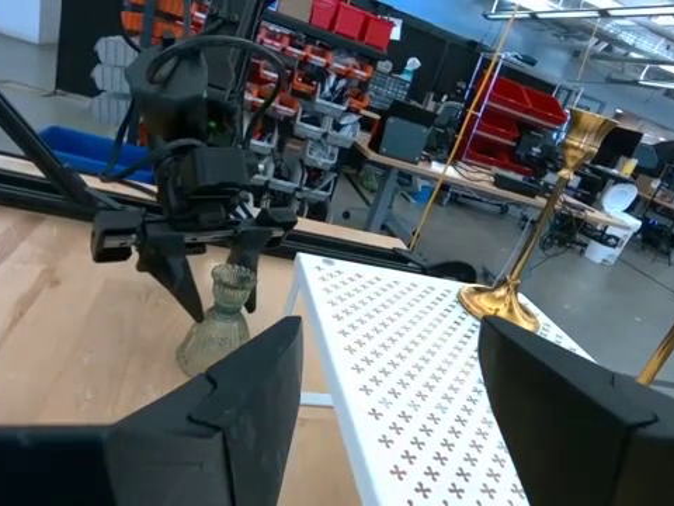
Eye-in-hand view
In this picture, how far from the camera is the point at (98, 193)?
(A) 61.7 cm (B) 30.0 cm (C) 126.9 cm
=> A
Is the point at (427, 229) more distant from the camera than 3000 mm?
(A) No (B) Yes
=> B
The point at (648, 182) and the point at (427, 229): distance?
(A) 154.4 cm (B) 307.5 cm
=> B
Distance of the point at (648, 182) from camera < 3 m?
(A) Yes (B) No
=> B
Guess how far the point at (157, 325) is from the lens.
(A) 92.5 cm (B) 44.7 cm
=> B
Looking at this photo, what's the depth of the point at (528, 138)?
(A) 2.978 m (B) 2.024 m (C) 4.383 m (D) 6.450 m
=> C
